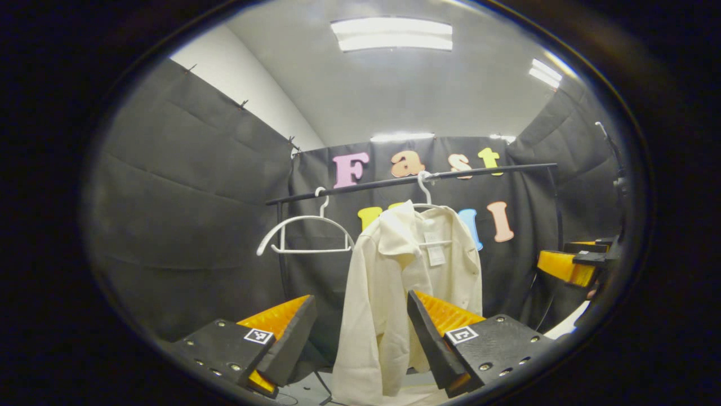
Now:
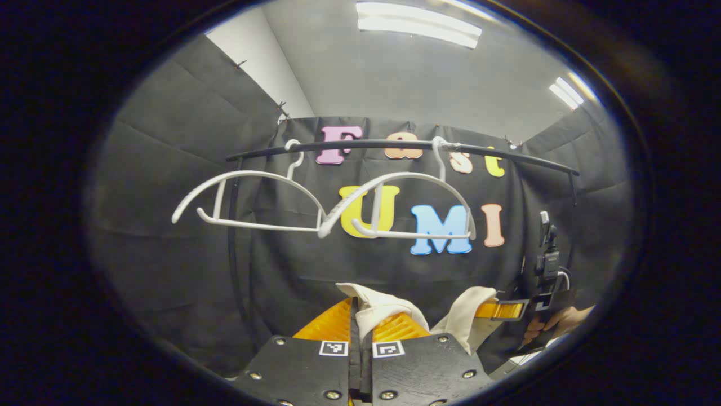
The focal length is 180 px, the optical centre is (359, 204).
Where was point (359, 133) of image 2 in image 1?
[366, 158]
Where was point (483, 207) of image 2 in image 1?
[489, 207]
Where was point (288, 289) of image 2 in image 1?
[326, 301]
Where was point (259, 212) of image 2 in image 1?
[291, 239]
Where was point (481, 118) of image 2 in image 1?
[476, 118]
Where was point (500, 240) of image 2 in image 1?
[509, 234]
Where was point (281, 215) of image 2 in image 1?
[310, 240]
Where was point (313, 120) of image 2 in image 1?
[323, 151]
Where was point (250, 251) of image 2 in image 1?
[284, 272]
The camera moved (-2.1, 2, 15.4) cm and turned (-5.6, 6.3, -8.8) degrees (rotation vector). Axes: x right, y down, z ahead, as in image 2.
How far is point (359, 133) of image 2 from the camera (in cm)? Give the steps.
Match in image 1: (366, 158)
Lens distortion: too large to triangulate
Estimated depth ≈ 113.0 cm
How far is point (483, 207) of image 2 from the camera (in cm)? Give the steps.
Match in image 1: (489, 207)
Lens distortion: too large to triangulate
Estimated depth ≈ 83.3 cm
